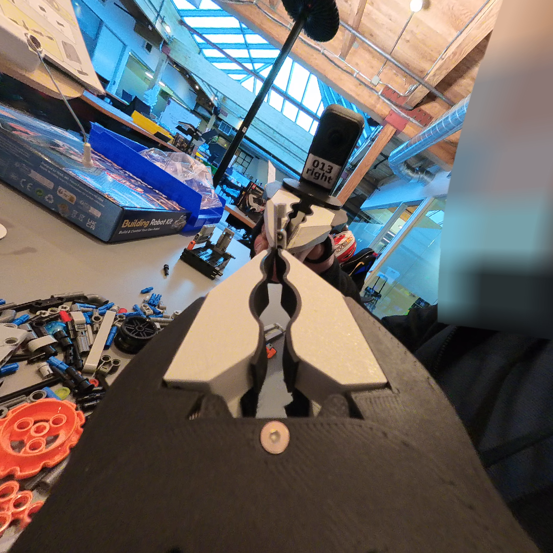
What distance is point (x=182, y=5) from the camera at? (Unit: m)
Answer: around 4.877 m
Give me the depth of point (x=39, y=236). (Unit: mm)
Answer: around 269 mm
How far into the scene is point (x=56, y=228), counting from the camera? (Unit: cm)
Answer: around 29.9 cm
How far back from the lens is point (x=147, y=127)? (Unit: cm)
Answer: around 234.5 cm
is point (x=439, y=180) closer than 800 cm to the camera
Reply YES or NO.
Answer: YES
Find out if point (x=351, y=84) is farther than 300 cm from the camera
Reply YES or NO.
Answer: YES
